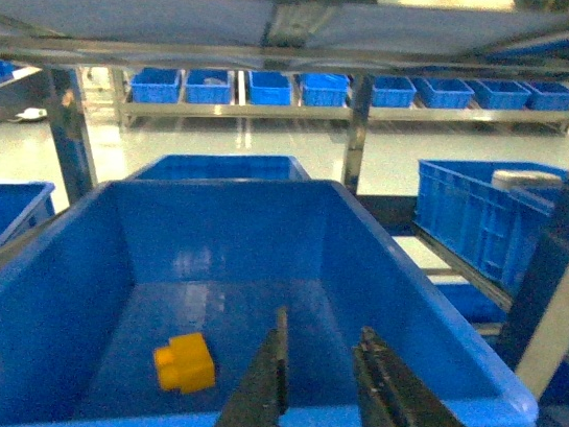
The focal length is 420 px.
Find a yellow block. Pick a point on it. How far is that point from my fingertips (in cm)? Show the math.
Where the fingertips would meet: at (318, 346), depth ~ 10.0 cm
Yellow block: at (185, 363), depth ~ 45.9 cm
Forward = object depth - fingertip depth = 45.9 - 10.0 = 35.9 cm
Right of the fingertips ~ -11.4 cm
Down from the fingertips ~ 10.1 cm
Total distance = sqrt(forward**2 + right**2 + down**2) = sqrt(35.9**2 + (-11.4)**2 + 10.1**2) = 39.0 cm
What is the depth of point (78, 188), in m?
0.989
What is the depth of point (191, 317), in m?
0.592
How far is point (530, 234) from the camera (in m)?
0.641
